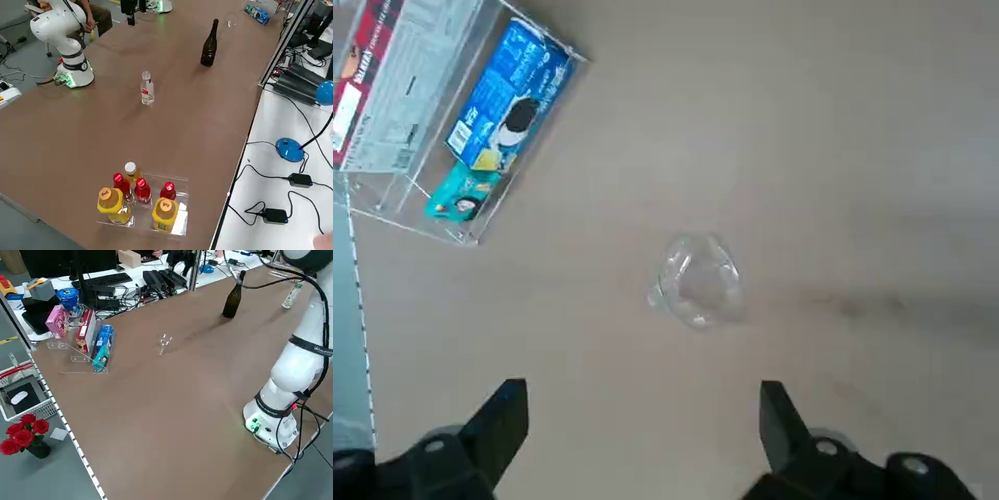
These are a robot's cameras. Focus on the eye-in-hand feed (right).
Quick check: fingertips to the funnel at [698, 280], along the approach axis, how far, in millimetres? Approx. 349 mm.
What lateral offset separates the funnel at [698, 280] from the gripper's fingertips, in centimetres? Roughly 4.0 cm to the right.
